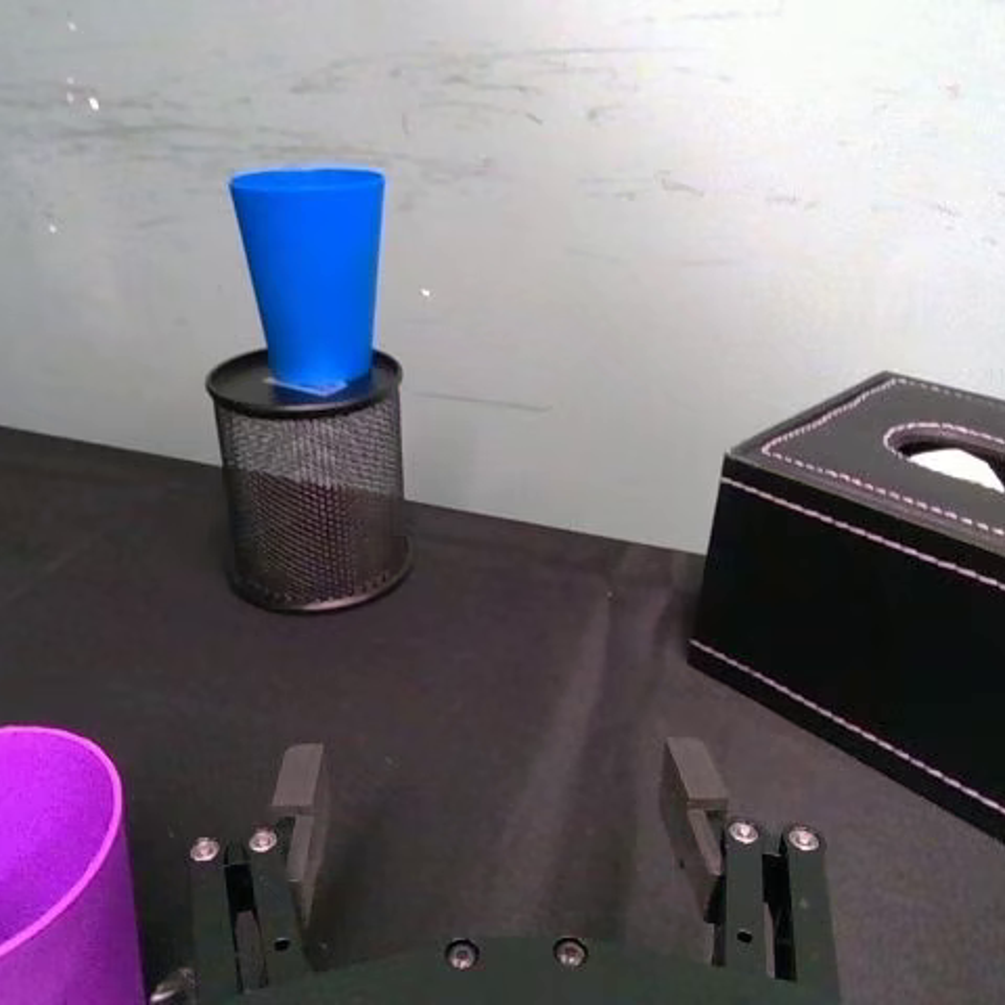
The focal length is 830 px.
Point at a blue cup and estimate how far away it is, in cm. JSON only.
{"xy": [306, 220], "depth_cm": 31.1}
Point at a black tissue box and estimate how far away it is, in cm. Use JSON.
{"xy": [907, 608], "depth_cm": 25.6}
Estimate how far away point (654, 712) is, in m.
0.31
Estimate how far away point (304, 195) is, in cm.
30.8
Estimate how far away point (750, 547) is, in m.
0.29
